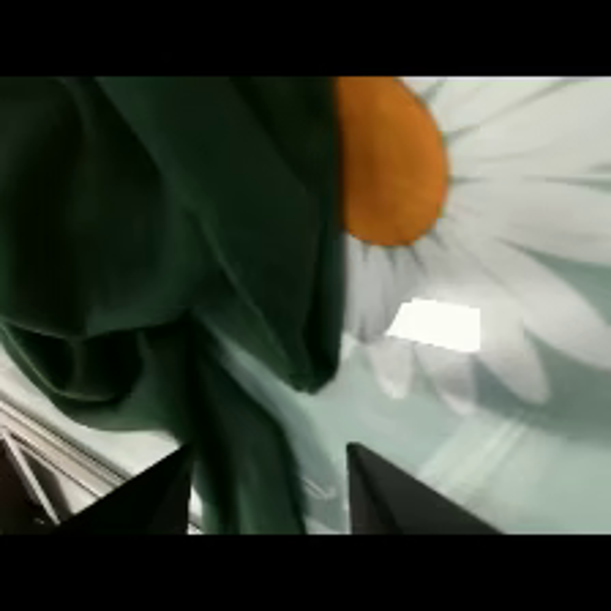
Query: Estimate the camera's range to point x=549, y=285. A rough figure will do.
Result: 13 cm
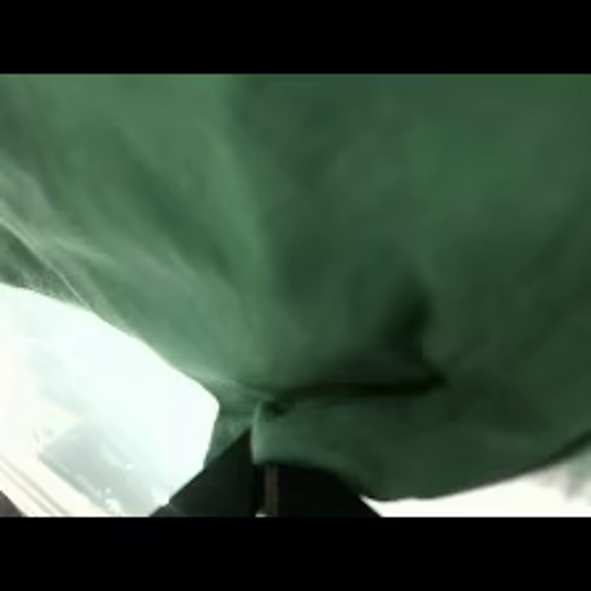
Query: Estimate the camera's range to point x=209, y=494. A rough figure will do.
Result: 14 cm
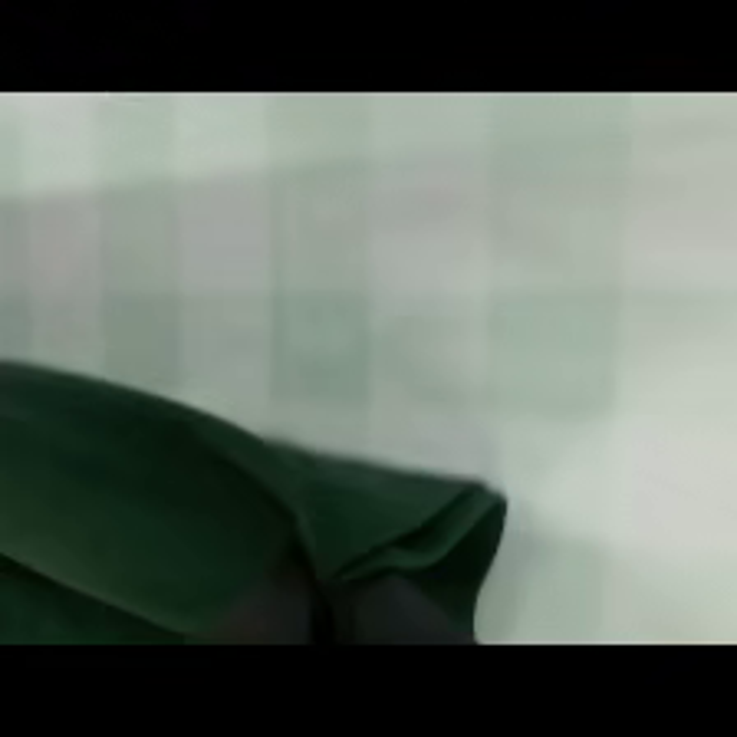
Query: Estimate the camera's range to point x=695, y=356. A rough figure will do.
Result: 21 cm
